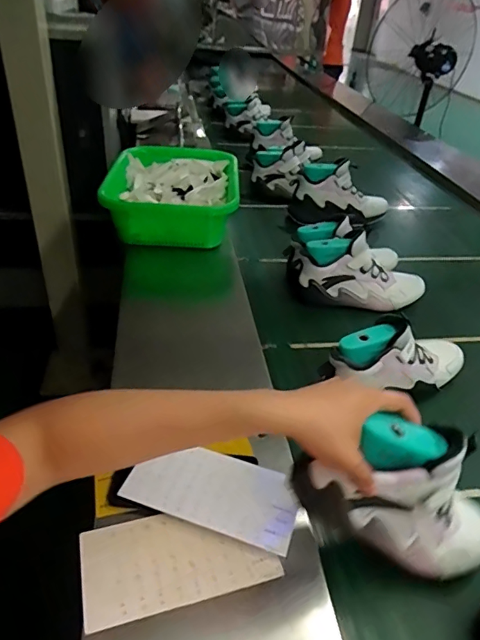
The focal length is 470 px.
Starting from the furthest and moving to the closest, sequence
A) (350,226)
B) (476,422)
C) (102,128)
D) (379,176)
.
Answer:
(379,176)
(102,128)
(350,226)
(476,422)

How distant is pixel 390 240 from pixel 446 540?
90.0cm

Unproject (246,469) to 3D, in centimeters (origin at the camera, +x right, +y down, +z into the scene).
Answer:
(0.7, 17.8, 56.1)

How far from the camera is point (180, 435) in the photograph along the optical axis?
1.374ft

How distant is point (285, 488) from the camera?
53.1cm

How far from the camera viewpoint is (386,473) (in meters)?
0.435

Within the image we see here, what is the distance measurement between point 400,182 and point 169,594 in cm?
178.2

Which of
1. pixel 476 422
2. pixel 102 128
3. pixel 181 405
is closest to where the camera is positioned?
pixel 181 405

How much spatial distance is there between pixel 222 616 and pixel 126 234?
0.784 m

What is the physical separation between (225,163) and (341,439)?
97.1 cm

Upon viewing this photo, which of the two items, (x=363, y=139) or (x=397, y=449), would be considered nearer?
(x=397, y=449)

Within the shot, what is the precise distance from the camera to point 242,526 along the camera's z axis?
505 millimetres

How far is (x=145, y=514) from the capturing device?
515 mm

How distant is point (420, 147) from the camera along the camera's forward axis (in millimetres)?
2507

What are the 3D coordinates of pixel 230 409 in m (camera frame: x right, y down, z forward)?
(-0.008, 0.076, 0.400)

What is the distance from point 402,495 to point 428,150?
2.520m

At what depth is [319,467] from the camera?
0.444m

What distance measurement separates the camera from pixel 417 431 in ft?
1.448

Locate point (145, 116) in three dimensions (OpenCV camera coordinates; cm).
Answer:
(-39.8, -85.7, 197.5)

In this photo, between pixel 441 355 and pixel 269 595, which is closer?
pixel 269 595

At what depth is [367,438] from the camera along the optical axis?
42.2cm

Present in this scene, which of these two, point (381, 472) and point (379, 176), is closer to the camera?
point (381, 472)

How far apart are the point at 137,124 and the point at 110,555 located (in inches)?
66.04
